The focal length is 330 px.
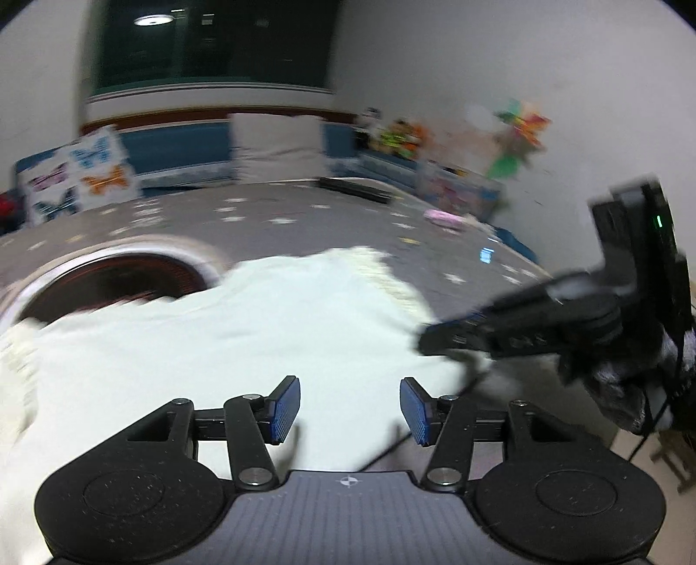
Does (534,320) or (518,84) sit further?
(518,84)

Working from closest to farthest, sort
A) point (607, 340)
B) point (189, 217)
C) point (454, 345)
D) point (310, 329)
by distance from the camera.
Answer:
point (607, 340), point (454, 345), point (310, 329), point (189, 217)

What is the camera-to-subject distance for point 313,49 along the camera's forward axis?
2190 millimetres

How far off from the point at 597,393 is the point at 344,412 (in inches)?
6.95

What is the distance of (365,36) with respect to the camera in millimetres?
1921

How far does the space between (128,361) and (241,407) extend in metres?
0.160

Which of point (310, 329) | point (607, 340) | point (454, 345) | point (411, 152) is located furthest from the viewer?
point (411, 152)

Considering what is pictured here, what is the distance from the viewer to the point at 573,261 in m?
1.280

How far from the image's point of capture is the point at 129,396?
0.574 ft

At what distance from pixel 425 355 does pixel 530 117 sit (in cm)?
149.6

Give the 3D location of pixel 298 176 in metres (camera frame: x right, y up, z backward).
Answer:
(-0.306, 0.746, -1.748)

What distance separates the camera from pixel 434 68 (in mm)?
1579

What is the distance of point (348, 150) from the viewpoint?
2.036 meters

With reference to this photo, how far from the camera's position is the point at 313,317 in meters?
0.269

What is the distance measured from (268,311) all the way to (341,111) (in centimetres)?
271.2

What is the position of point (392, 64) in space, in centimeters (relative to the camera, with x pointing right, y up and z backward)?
(29.3, 172.1, -183.1)

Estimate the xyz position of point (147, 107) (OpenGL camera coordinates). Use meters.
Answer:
(-1.455, 1.416, -1.635)

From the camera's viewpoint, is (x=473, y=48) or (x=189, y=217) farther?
(x=473, y=48)

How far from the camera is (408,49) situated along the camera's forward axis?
65.67 inches

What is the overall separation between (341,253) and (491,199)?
4.705 feet

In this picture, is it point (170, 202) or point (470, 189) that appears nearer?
point (170, 202)

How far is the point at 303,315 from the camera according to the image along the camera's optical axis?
0.886 feet

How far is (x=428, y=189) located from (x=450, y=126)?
0.492 metres
